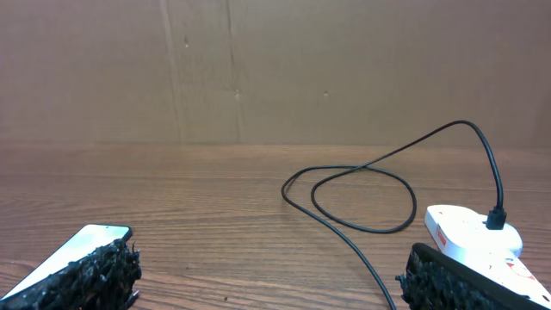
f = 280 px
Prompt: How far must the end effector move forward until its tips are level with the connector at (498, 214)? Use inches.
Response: Looks like 6.7 inches.

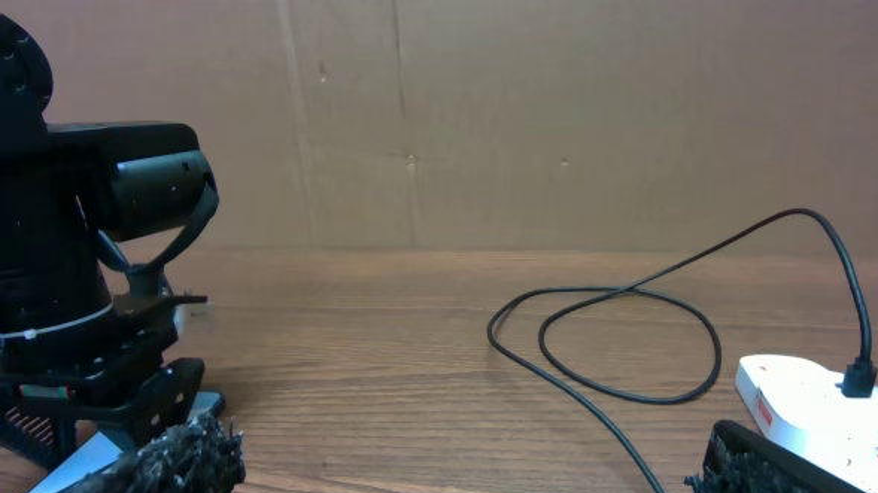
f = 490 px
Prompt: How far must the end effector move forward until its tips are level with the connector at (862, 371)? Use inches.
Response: Looks like 6.8 inches.

